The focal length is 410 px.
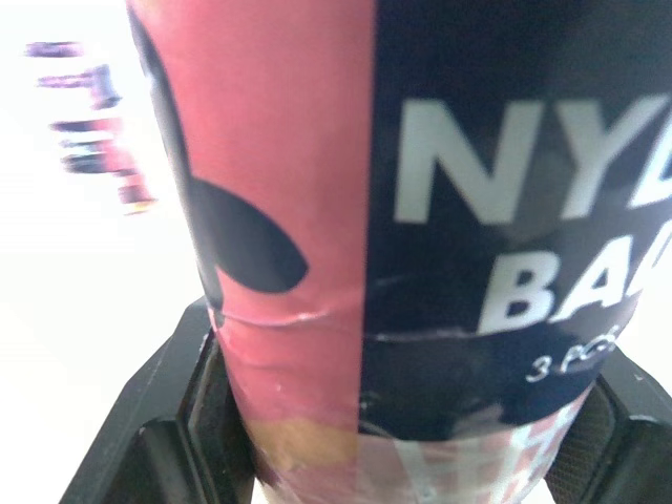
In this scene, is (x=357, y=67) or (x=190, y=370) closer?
(x=357, y=67)

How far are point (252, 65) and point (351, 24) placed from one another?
11mm

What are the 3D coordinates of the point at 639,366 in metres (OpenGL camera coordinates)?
(0.047, -0.017, -0.064)

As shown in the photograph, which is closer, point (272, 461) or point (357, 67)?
point (357, 67)

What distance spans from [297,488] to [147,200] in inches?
14.43

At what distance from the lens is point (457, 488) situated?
0.06 meters

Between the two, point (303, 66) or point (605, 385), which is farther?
point (605, 385)

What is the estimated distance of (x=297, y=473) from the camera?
61 mm

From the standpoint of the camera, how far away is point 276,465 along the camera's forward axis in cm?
6.3

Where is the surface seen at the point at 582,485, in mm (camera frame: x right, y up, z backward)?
(38, -36, -64)

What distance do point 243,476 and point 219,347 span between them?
22 mm

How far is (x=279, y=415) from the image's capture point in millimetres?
57

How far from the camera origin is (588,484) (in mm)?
63

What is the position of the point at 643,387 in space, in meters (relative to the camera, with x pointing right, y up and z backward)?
(0.045, -0.020, -0.060)

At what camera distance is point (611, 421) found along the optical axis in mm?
59

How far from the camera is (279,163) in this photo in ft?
0.15

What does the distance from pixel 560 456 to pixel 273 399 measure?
0.05m

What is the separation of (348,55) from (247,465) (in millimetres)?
65

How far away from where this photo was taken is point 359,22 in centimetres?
3.8

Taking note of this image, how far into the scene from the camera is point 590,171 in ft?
0.15

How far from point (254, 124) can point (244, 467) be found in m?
0.06
